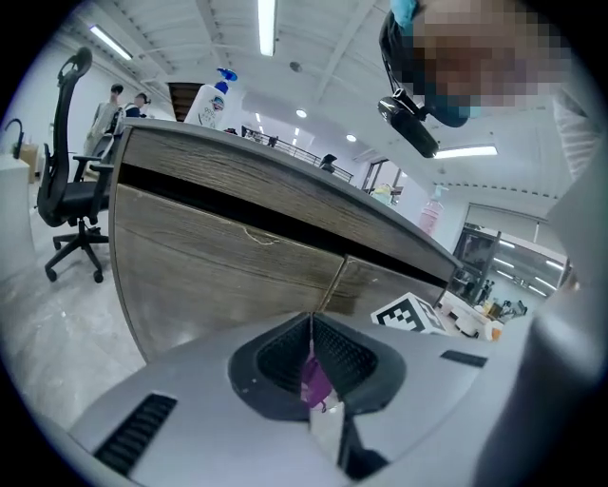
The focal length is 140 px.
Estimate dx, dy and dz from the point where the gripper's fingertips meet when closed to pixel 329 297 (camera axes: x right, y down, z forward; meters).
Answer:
(0.028, 0.036, 0.115)

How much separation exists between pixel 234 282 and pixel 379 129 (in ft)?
11.645

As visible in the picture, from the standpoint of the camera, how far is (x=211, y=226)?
0.514ft

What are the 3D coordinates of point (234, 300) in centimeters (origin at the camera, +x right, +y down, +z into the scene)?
(-10.8, 8.6, 19.1)

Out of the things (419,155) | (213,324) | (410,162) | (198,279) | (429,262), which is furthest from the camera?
(410,162)

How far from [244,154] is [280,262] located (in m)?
0.140

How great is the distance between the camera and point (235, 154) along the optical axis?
13.6 cm

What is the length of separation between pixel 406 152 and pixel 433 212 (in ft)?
11.705

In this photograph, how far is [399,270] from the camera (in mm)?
248

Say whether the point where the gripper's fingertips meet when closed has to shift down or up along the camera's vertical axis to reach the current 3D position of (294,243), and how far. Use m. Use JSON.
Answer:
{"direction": "up", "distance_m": 0.051}

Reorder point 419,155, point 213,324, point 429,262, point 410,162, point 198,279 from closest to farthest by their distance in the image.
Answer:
point 198,279, point 213,324, point 429,262, point 419,155, point 410,162

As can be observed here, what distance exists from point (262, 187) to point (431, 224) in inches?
17.85

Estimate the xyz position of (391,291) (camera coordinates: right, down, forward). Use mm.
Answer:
(170, 98, 255)

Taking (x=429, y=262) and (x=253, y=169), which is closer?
(x=253, y=169)

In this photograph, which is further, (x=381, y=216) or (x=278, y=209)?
(x=381, y=216)

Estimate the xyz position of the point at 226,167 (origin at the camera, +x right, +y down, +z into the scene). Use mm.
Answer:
(-90, -84, 139)

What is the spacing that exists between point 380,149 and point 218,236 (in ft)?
12.816

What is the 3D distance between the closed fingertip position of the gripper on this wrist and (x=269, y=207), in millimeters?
119

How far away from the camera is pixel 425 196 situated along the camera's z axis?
3391 mm

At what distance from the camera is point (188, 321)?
0.611ft

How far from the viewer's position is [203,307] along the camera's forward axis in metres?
0.185

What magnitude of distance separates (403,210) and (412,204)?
1.153 ft

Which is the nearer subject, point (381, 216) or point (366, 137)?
point (381, 216)

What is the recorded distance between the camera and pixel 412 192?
3794mm

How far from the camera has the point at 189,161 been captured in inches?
4.95

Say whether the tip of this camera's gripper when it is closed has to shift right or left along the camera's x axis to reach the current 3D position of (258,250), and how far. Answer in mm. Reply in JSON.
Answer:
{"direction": "left", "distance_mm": 69}

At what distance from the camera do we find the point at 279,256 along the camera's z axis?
0.187m
